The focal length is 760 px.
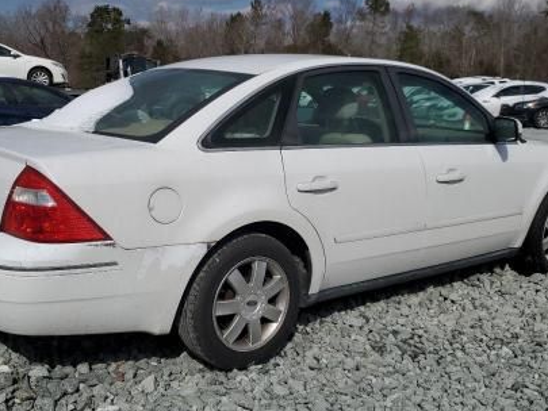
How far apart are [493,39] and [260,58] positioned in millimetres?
73522

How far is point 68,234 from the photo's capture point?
3.21 m

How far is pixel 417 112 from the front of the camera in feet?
15.2

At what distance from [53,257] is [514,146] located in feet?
11.1

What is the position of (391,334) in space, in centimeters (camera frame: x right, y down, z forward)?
(68, 75, 436)

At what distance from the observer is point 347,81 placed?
438 centimetres

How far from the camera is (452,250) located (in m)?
4.78

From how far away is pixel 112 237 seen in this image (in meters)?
3.28

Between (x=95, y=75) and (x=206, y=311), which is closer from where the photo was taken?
(x=206, y=311)

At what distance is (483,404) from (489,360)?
568 millimetres

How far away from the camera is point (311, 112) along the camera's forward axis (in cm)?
413

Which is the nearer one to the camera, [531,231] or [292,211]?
[292,211]

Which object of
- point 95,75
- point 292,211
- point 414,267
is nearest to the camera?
point 292,211

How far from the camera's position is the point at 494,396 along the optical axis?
142 inches

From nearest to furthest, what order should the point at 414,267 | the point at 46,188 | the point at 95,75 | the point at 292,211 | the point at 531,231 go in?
the point at 46,188 → the point at 292,211 → the point at 414,267 → the point at 531,231 → the point at 95,75

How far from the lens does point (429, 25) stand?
256ft

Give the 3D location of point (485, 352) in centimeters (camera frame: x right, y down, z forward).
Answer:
(116, 81, 416)

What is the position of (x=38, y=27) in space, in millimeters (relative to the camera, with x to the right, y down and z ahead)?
(-17076, -12902, 54514)

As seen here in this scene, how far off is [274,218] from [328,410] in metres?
0.96

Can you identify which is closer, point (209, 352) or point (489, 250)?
point (209, 352)

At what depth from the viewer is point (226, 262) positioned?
3586 mm

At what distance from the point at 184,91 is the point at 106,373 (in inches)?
60.9

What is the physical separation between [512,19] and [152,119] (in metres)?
76.3
